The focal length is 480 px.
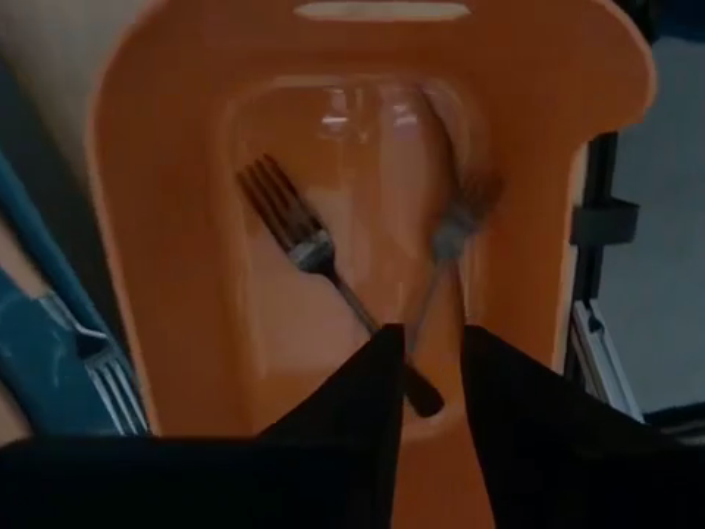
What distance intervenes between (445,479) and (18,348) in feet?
0.83

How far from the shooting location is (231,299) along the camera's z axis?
280 mm

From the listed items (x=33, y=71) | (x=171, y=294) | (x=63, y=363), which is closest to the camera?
(x=171, y=294)

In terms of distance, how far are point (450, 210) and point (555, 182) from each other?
0.241ft

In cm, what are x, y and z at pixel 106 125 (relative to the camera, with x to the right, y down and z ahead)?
(-7.1, -4.0, 14.5)

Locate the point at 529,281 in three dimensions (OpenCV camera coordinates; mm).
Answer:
(97, 9, 254)

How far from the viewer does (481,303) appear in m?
0.30

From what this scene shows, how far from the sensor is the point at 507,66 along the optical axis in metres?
0.21

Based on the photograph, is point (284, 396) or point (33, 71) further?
point (284, 396)

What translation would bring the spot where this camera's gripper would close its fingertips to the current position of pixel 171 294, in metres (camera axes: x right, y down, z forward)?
(-0.092, -0.008, 0.087)

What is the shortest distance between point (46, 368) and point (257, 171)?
16.1 centimetres

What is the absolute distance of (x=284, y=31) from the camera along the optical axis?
182 millimetres

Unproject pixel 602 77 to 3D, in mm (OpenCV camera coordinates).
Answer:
(96, -72, 173)

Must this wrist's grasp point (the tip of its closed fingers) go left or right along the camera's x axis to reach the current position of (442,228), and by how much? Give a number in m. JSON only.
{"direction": "right", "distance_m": 0.035}

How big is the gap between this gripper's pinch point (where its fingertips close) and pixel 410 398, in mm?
225

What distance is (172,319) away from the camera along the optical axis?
0.19 meters

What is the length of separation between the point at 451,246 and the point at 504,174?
0.06 meters

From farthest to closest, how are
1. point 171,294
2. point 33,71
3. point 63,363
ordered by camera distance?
1. point 63,363
2. point 33,71
3. point 171,294

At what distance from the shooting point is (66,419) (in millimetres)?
289

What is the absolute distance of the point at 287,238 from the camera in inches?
10.72

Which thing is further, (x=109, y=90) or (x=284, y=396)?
(x=284, y=396)

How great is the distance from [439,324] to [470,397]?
8.64 inches

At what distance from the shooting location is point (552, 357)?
239 millimetres

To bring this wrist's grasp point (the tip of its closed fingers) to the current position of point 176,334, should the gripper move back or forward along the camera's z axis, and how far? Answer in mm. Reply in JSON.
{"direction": "forward", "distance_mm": 89}

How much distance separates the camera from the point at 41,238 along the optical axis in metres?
0.19

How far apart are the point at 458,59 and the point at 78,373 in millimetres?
267

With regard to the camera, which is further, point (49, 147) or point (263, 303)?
point (263, 303)
